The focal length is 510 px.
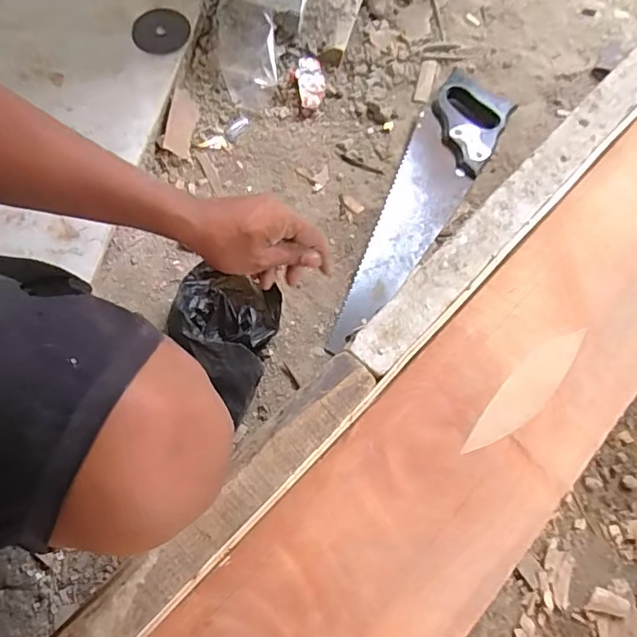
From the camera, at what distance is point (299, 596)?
1.515 ft

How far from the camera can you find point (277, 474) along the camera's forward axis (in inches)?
17.04

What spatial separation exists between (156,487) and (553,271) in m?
0.569

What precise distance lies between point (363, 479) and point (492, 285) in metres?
0.265

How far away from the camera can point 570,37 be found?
1.043 metres

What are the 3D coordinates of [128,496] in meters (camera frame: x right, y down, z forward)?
(-0.091, 0.085, 0.221)

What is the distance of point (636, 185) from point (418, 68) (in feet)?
1.315

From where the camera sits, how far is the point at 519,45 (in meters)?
1.028

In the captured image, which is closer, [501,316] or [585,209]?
[501,316]

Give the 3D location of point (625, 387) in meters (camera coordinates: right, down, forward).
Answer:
(0.365, 0.093, 0.688)

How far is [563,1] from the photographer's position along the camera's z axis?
42.69 inches

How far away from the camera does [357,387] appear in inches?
18.98

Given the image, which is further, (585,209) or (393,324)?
(585,209)

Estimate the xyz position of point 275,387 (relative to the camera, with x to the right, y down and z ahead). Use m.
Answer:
(-0.060, 0.094, 0.652)

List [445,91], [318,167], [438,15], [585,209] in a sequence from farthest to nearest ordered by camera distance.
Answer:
[438,15]
[445,91]
[318,167]
[585,209]

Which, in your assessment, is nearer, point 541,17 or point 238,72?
point 238,72

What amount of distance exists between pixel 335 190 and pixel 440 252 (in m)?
0.293

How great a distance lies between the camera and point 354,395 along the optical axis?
478mm

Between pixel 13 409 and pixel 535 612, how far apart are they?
64.3 centimetres

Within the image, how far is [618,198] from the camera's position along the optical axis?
0.742m

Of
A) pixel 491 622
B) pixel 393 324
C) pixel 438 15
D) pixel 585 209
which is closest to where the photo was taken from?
pixel 393 324

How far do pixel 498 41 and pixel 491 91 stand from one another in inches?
5.30

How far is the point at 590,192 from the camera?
71.8cm
